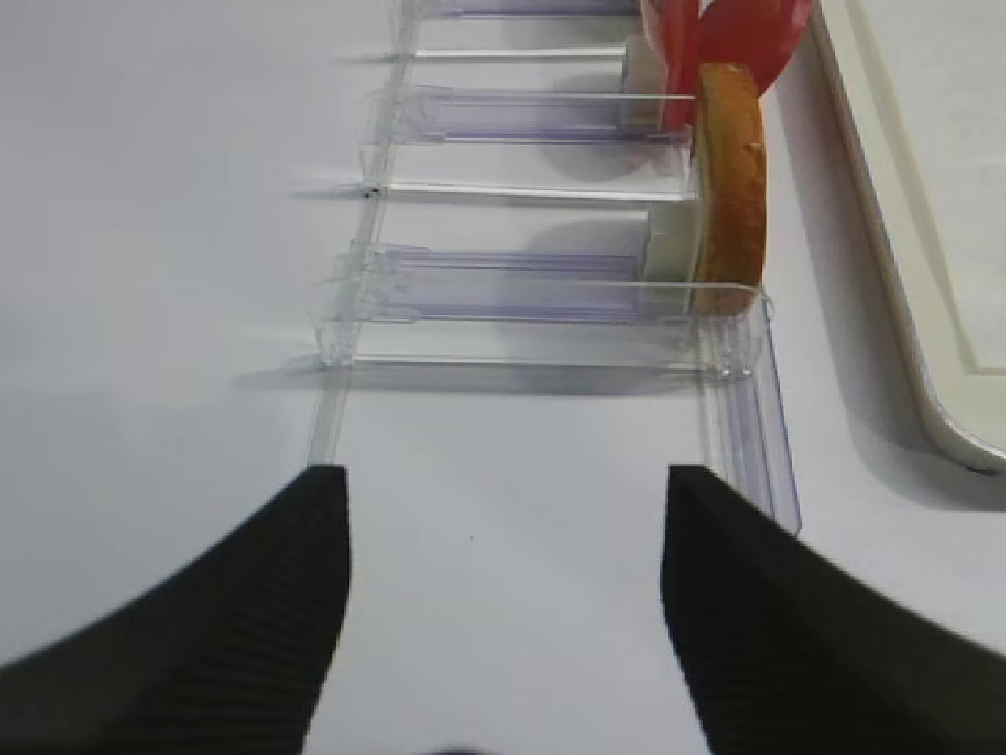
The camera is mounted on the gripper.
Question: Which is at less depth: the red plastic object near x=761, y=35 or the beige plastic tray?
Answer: The beige plastic tray.

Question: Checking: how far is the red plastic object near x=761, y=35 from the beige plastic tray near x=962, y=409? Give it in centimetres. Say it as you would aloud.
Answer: Eighteen centimetres.

